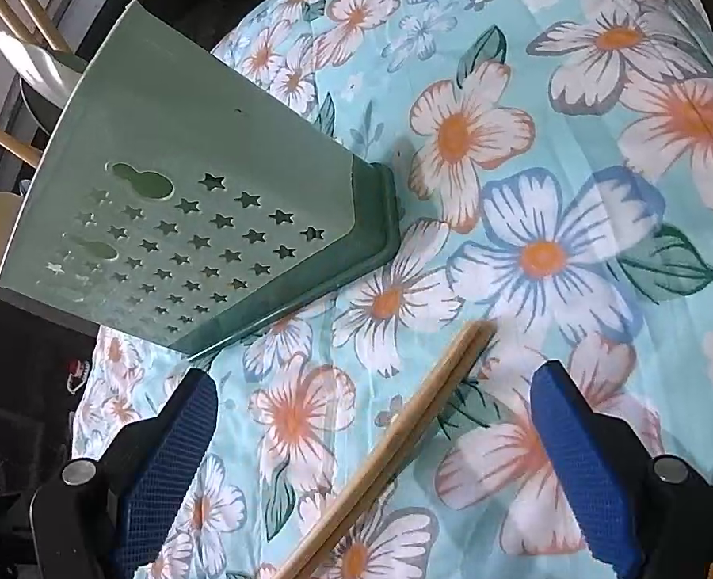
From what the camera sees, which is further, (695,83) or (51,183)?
(51,183)

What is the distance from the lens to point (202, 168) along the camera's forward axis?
0.161m

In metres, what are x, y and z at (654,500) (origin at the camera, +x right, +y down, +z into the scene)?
(0.051, 0.038, 0.068)

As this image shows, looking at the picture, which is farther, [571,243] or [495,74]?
[495,74]

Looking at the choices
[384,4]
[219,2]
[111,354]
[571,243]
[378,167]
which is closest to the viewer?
[571,243]

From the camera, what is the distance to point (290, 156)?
0.182 metres

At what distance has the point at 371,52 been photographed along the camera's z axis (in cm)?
24.6

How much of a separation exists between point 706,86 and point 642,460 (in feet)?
0.430

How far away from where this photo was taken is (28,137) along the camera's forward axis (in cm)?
55.5

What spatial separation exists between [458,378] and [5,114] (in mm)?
615

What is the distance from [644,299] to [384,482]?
0.105m

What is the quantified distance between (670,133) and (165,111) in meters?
0.162

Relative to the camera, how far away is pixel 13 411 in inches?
46.42

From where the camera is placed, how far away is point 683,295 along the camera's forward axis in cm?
10.9

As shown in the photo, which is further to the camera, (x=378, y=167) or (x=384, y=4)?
(x=384, y=4)

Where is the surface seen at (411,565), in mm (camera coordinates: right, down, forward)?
(18, 93, 145)

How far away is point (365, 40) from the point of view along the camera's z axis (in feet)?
0.833

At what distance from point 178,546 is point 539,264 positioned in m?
0.244

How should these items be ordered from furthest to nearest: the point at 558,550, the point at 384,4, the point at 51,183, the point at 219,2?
the point at 219,2 > the point at 384,4 > the point at 51,183 > the point at 558,550

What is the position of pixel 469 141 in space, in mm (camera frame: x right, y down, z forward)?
(44, -57, 179)

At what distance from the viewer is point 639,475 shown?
0.240ft

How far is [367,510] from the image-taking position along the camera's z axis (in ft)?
0.545

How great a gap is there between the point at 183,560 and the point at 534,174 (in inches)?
10.31
